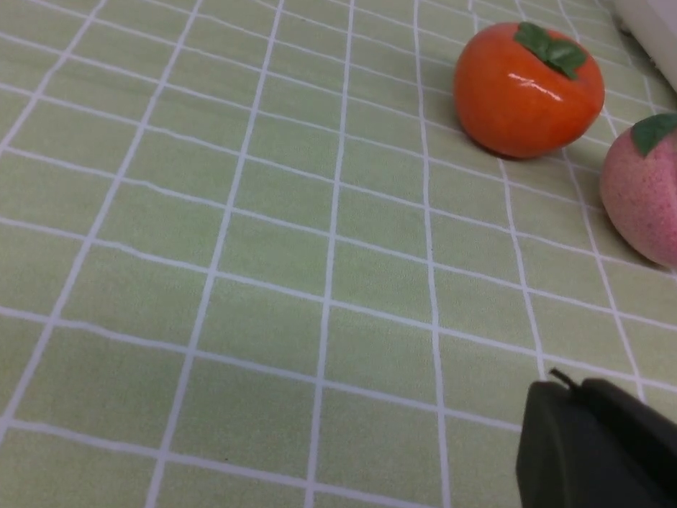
Along the camera's viewing axis, the spot at pixel (668, 137) is 31 cm out.
The camera depth at the spot at pixel (571, 457) is 9 cm.
The camera is separated from the spot at pixel (489, 157) by 37 cm.
